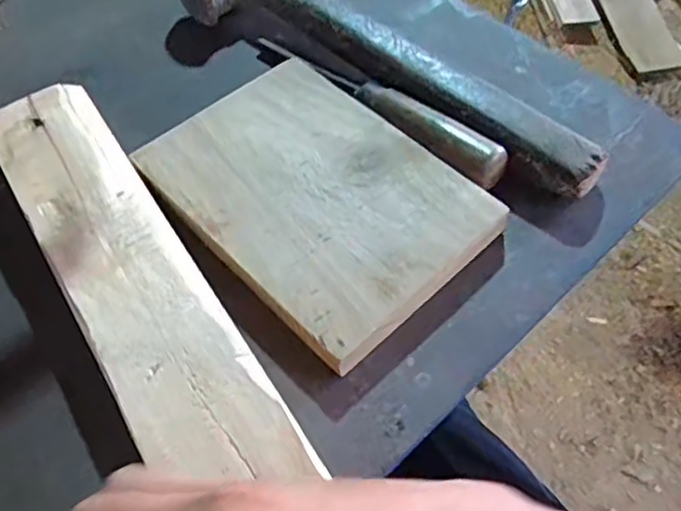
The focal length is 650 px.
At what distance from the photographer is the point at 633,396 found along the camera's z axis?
112.5 centimetres

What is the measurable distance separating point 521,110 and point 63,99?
31.2 cm

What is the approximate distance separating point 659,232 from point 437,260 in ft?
3.631

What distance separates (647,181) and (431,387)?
210 mm

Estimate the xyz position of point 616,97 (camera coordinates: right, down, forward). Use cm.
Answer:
(19.8, -11.4, 46.8)

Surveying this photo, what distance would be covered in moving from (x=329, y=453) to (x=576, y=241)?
0.201 m

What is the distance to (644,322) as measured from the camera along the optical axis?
3.944 ft

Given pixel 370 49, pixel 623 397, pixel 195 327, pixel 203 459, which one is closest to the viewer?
pixel 203 459

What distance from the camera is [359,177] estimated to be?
416mm

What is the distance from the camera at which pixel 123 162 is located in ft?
1.404

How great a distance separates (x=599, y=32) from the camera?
5.349ft

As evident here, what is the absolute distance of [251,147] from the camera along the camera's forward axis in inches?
17.18

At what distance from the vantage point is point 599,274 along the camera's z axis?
4.149ft

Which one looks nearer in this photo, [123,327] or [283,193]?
[123,327]

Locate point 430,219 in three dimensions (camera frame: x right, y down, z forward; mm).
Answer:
(55, -22, 395)

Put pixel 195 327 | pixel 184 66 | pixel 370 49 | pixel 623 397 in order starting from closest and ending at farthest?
1. pixel 195 327
2. pixel 370 49
3. pixel 184 66
4. pixel 623 397

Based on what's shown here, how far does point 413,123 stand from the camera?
0.436 metres

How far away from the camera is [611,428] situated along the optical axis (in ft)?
3.601

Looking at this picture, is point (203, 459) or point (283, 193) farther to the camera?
point (283, 193)

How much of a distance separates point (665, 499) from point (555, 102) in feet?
2.694

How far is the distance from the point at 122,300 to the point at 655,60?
1.535m

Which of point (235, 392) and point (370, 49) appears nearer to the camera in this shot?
point (235, 392)

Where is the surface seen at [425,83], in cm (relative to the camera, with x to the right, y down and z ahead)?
(5.9, -11.8, 44.9)
